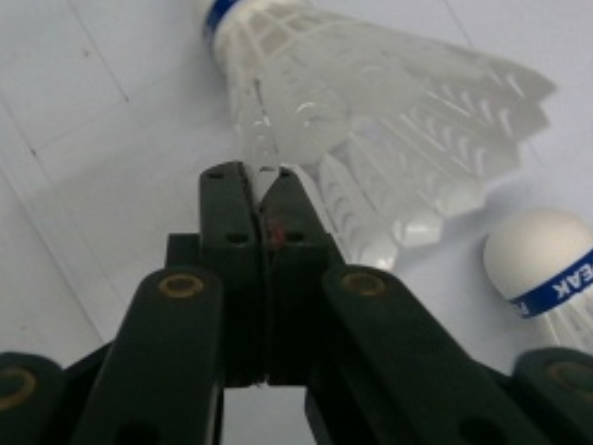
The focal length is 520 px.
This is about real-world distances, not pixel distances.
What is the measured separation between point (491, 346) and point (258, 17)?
0.11 metres

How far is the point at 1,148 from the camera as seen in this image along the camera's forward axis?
0.13 m

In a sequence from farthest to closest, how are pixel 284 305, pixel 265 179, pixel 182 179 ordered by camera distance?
pixel 182 179, pixel 265 179, pixel 284 305

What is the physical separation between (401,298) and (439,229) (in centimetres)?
6.6

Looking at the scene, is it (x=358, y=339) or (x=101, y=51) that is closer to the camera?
(x=358, y=339)

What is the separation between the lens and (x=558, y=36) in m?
0.16

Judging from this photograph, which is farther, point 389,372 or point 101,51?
point 101,51

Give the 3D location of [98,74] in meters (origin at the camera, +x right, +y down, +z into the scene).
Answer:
(-0.055, -0.041, 0.138)

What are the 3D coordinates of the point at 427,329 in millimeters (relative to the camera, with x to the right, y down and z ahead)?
(17, 15, 73)

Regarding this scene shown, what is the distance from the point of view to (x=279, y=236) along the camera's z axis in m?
0.09

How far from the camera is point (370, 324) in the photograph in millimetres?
73

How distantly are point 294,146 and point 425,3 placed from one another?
0.204 feet

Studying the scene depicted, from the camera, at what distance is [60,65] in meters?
0.14

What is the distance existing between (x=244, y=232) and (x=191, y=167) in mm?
56

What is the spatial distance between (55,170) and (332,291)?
9.4 centimetres

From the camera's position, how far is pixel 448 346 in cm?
7.0

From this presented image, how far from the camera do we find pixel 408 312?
0.252 ft

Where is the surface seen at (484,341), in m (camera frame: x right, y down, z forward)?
(0.052, 0.033, 0.153)

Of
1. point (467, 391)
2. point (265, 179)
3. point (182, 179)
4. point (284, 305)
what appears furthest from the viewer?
point (182, 179)

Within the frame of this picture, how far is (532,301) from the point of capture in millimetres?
133

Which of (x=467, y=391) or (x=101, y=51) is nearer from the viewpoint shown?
(x=467, y=391)

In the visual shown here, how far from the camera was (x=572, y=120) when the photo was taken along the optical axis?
0.516ft
